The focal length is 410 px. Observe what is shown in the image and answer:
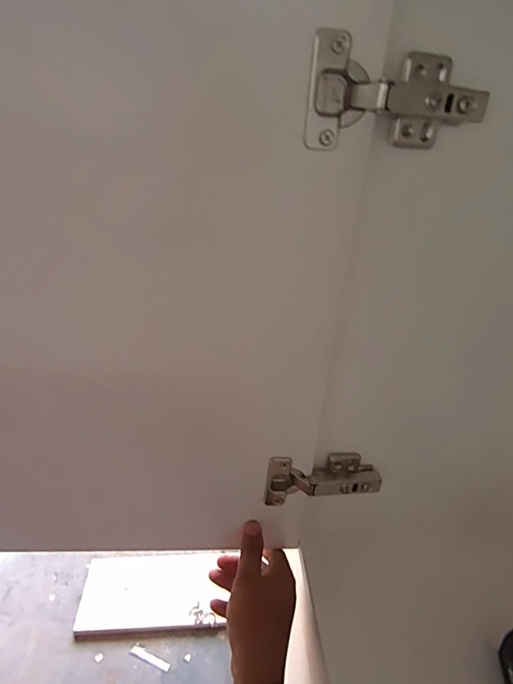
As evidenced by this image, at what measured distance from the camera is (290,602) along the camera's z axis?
1.300ft

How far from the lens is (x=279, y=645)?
37.0 cm

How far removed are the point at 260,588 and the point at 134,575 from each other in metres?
0.73

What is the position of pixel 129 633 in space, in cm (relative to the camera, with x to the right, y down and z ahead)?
(-27.3, 62.7, 88.9)

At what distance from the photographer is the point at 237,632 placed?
1.194ft

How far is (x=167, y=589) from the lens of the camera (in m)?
0.95

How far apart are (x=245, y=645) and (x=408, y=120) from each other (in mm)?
430

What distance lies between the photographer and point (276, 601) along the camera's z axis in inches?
15.21

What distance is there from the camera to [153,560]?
1.01m

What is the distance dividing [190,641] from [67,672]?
24.5cm

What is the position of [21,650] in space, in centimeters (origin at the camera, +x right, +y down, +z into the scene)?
(-48.3, 63.7, 85.2)

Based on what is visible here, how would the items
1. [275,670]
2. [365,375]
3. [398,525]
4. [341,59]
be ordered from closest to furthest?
[341,59], [275,670], [398,525], [365,375]

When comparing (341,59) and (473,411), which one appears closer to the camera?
(341,59)

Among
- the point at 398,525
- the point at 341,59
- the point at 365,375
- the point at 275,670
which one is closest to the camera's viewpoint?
the point at 341,59

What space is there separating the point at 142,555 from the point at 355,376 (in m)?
0.76

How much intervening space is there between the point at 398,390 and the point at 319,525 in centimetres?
21.5

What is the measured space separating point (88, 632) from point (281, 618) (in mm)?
717

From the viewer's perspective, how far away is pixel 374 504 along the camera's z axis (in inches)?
20.97

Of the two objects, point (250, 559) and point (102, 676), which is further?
point (102, 676)

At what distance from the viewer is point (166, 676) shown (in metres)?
0.83

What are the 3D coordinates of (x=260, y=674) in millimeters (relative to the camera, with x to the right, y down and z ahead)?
(4, 281, 349)

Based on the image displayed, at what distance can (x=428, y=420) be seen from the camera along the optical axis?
557 mm

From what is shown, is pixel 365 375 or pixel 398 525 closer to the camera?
pixel 398 525
